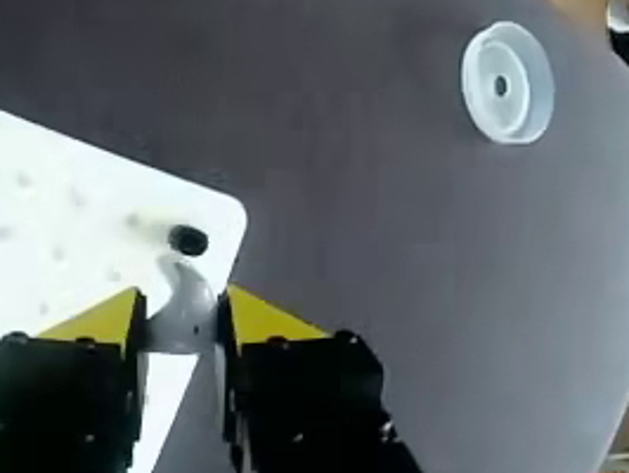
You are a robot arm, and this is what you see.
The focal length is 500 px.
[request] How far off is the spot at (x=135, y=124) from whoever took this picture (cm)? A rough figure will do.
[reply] It's about 17 cm away.
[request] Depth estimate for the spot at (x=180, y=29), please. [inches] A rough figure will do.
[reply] Maybe 7 in.
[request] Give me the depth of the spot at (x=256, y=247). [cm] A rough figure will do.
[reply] Maybe 19 cm.
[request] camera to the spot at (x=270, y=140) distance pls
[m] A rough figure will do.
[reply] It's roughly 0.19 m from the lens.
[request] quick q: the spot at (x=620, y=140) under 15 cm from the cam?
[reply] No
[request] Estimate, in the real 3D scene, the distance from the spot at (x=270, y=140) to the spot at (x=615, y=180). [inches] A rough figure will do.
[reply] The distance is about 10 in.
